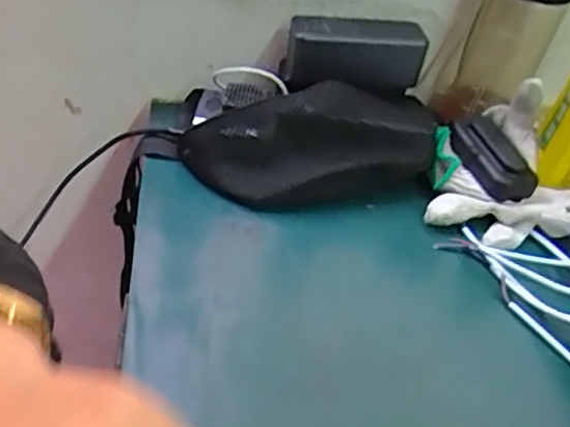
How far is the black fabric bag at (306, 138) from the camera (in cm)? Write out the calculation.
Opposite edges: (188, 170), (435, 122)
True size ≈ 23.4 cm
Size in pixels = √((435 - 188)² + (170 - 122)²) = 252 px
Focal length ≈ 590 px
Depth = focal length · true size / size in pixels = 590 · 23.4 / 252 = 54.8 cm
